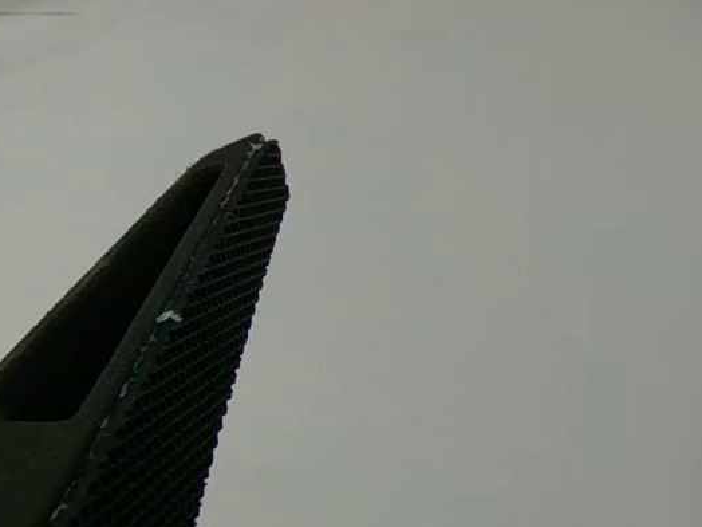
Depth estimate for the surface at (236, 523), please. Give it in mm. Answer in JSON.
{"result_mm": 252}

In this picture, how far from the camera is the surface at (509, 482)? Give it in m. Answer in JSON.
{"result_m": 0.245}

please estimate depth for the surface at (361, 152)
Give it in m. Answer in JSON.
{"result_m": 0.369}

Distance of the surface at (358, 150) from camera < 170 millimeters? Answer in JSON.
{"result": false}

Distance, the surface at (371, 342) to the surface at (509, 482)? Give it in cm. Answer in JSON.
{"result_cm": 6.9}

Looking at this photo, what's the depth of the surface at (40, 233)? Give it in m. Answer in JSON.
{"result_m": 0.357}

